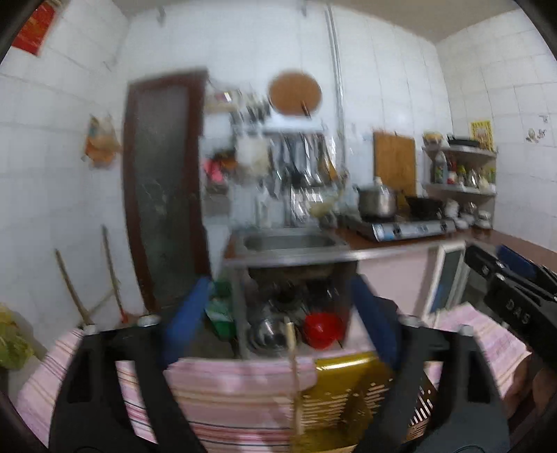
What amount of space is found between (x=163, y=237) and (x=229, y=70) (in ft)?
4.179

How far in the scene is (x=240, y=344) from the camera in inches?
39.18

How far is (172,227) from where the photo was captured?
1.383 metres

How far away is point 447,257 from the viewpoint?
102.7 cm

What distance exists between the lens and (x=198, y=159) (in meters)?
1.311

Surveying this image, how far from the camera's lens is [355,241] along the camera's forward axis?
3.462 ft

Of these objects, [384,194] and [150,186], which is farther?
[150,186]

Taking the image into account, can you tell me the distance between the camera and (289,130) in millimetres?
1273

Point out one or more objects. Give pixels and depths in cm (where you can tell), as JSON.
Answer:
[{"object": "thin wooden stick-like utensil", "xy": [294, 376]}, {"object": "yellow slotted basket", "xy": [352, 390], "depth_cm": 16.5}, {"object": "pink striped cloth", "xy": [223, 401], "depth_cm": 23.8}]

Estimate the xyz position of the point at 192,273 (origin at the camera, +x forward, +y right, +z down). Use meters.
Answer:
(1.463, -0.634, 0.375)

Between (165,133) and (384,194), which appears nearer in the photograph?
(384,194)

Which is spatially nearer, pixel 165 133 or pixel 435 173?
pixel 165 133

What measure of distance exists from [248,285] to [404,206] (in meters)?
1.270

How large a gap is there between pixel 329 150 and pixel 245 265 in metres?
0.960

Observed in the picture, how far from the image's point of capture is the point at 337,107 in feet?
4.393

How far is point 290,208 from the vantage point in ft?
4.472

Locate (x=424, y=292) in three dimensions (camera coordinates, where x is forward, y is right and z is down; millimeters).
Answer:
(1103, 942, 456)

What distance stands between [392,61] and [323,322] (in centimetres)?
214.4
